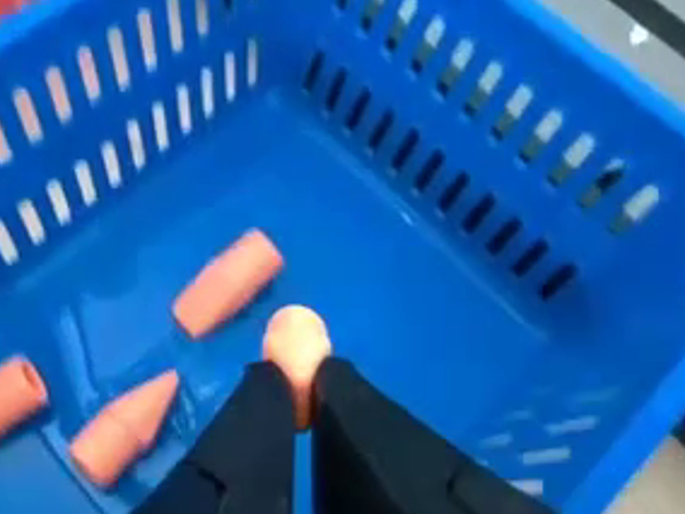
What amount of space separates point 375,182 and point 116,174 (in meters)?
0.059

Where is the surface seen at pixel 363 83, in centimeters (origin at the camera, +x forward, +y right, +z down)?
(17.3, 0.4, -3.8)

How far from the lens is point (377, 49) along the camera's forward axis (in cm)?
16.5

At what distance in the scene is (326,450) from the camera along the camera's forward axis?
8.8 cm

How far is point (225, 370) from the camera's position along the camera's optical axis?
159 millimetres

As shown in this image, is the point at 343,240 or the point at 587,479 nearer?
the point at 587,479

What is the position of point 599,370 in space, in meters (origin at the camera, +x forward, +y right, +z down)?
(0.142, 0.043, 0.019)

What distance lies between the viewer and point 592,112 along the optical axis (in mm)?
144

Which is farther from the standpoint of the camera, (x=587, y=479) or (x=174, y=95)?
(x=174, y=95)

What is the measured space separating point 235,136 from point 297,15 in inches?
1.21

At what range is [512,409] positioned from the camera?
0.161 metres

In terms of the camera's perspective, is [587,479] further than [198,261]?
No

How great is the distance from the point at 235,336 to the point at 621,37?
55.94 inches

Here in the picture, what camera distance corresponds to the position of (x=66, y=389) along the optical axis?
150 mm

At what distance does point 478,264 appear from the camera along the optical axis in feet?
0.586

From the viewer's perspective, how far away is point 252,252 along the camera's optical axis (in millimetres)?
161

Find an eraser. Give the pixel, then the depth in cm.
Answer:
(293, 334), 11.1 cm
